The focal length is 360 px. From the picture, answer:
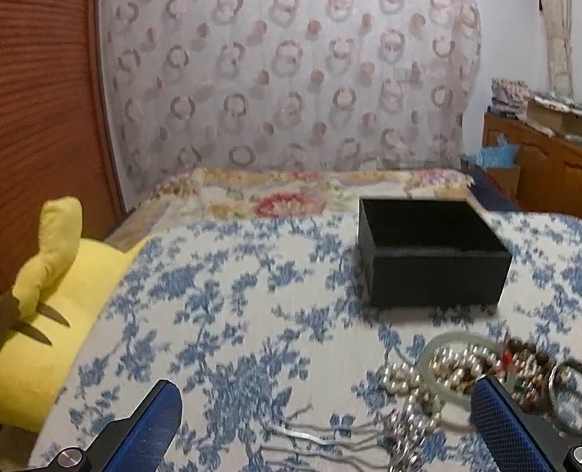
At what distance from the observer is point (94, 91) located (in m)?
1.07

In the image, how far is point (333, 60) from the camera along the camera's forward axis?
1.97m

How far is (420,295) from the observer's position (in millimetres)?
299

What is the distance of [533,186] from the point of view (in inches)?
64.54

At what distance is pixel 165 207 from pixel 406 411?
1189mm

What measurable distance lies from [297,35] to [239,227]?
72.86 inches

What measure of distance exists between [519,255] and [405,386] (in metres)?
0.26

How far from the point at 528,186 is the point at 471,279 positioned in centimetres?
186.1

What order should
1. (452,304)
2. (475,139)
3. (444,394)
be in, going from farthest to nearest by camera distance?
(475,139)
(452,304)
(444,394)

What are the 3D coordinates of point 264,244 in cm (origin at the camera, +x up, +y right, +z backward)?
(-1.0, -3.2, -43.0)

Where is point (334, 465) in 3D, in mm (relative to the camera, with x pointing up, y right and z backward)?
(-136, 23, -181)

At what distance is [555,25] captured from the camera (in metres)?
1.49

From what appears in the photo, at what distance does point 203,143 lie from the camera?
7.077 ft

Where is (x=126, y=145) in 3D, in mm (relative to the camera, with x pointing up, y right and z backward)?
(608, -1072, -2119)

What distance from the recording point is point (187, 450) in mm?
194

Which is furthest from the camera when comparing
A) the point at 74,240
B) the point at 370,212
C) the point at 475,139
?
the point at 475,139

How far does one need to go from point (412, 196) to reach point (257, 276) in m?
1.06

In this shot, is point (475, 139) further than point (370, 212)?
Yes

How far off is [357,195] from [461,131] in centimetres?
132.1

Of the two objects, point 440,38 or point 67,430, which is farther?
point 440,38

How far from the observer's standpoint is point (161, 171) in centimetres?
221.8

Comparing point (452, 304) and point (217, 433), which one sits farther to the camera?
point (452, 304)

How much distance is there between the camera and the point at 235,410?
0.22 metres
